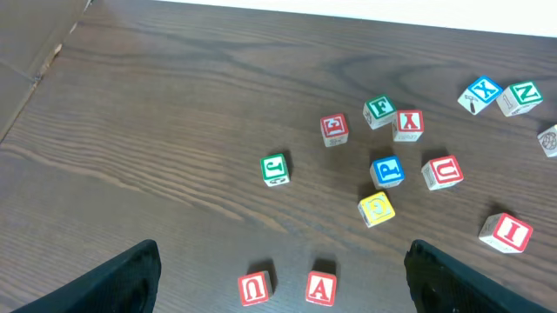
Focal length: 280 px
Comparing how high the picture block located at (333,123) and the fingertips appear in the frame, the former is higher.
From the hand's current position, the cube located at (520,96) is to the right.
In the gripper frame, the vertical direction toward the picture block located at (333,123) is down.
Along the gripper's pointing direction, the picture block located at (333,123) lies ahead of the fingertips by 10.9 in.
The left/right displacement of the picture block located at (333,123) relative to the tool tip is 2.7 in to the right.
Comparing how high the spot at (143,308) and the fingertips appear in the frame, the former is lower.
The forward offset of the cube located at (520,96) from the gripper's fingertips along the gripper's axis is 10.5 in.
